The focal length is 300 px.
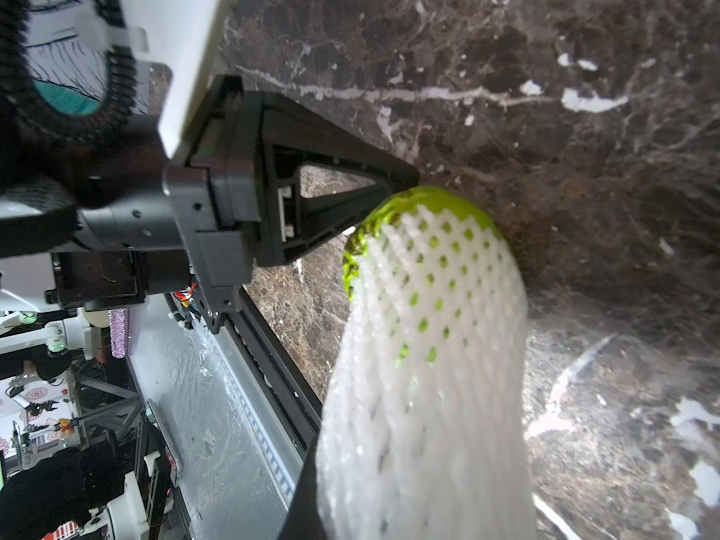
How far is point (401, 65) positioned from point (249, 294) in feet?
0.791

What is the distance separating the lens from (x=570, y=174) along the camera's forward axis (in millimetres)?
140

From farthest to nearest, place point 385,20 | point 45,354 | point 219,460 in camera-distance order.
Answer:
point 45,354 > point 219,460 > point 385,20

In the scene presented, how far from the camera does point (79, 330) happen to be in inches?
38.89

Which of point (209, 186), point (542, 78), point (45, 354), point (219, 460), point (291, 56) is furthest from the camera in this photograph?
point (45, 354)

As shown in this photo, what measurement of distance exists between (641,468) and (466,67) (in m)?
0.184

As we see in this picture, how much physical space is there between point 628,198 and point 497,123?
6.1 cm

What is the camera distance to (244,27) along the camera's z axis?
278 mm

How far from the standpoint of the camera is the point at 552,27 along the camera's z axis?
5.48 inches

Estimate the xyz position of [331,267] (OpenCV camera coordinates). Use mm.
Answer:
(-23, -2, 236)

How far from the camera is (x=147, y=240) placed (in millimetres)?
124

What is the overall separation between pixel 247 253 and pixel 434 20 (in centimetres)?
15.5

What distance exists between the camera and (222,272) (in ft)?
0.367

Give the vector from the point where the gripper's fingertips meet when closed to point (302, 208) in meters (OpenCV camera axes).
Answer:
(-0.021, -0.082, 0.059)

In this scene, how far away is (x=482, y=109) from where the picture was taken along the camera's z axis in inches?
6.26

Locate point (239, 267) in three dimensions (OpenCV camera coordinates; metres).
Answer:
(-0.046, -0.001, 0.111)

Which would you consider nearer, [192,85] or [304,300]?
[192,85]

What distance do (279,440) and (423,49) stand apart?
1.080 ft

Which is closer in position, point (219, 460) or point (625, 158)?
point (625, 158)

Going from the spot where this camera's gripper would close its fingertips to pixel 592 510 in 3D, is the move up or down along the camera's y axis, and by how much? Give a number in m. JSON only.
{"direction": "down", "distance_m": 0.049}

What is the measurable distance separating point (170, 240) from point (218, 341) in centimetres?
28.5

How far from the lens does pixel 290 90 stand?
0.247 meters

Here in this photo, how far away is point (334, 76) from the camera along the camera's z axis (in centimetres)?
21.6

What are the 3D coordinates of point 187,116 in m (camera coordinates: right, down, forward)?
(-0.059, -0.049, 0.099)

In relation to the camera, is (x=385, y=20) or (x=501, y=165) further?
(x=385, y=20)

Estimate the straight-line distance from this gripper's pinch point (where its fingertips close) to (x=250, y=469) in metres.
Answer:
0.331

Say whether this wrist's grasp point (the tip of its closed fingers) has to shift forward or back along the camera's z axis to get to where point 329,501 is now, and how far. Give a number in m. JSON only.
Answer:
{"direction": "back", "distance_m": 0.031}
